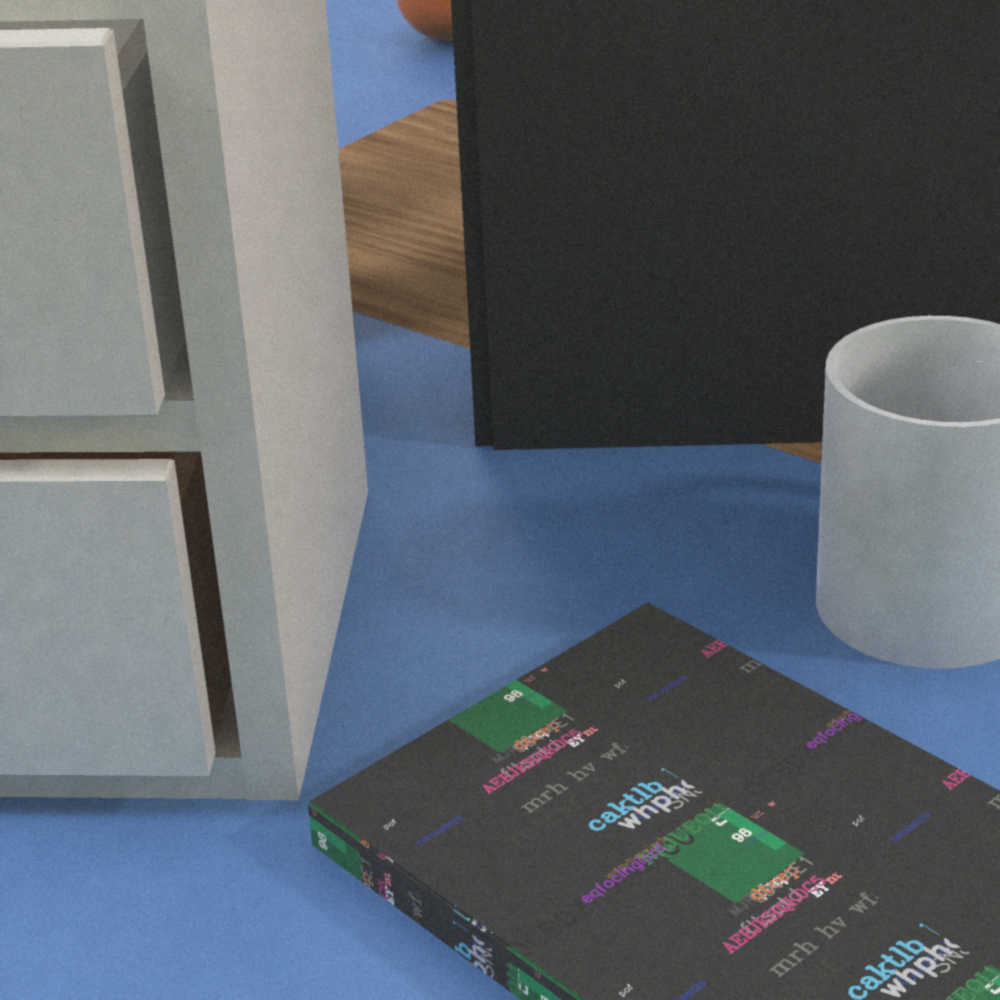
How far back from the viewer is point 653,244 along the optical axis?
2.749 ft

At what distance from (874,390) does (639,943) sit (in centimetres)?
25.2

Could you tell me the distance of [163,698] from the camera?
2.181 ft

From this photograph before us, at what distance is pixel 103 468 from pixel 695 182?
29.8 centimetres

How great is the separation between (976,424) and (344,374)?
0.241 m

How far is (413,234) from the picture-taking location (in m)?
1.080

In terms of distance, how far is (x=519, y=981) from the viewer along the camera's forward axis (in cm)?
61.2

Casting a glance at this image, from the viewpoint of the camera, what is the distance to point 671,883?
2.065ft

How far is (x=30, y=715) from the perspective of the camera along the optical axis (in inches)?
26.44

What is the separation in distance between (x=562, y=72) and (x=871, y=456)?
0.199 m

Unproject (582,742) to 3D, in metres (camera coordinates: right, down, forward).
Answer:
(0.027, 0.079, 0.689)

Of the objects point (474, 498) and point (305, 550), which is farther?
point (474, 498)

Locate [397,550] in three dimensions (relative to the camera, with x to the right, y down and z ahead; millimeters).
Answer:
(-40, 20, 826)

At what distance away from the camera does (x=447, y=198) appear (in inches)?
44.01

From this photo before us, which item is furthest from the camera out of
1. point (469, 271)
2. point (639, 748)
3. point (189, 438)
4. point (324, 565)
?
point (469, 271)

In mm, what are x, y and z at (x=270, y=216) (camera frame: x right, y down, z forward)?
(-70, -87, 650)

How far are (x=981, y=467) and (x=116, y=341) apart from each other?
28.9cm

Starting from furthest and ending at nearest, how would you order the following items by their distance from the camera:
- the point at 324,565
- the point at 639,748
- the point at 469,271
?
the point at 469,271 > the point at 324,565 > the point at 639,748

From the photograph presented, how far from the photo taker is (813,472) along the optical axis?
2.831 ft

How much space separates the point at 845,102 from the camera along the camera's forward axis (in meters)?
0.805

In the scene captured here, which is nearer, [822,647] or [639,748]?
[639,748]

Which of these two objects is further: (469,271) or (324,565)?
(469,271)

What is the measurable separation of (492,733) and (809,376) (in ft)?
0.819
